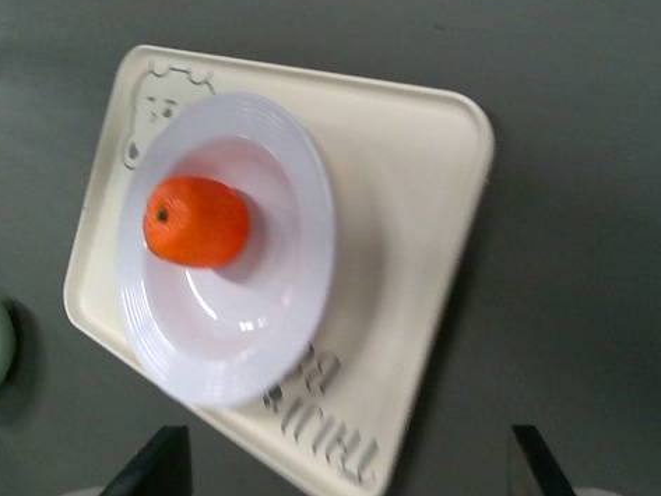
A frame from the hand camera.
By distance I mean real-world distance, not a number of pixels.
[request] How far is pixel (111, 324) from pixel (643, 390)?
[reply] I'd say 17.1 inches.
[request] Work out how far pixel (42, 53) is from the camera's viewpoint.
[reply] Close to 25.0 inches.
[request] Please report the distance between the lens and pixel (215, 21).
[reply] Depth: 18.3 inches.
[request] For pixel (643, 390) and pixel (301, 218), whose distance to the camera is larger?
[reply] I'd go with pixel (301, 218).
[request] Determine the distance from pixel (301, 218) to pixel (215, 21).
[reply] About 8.5 inches, straight-line.
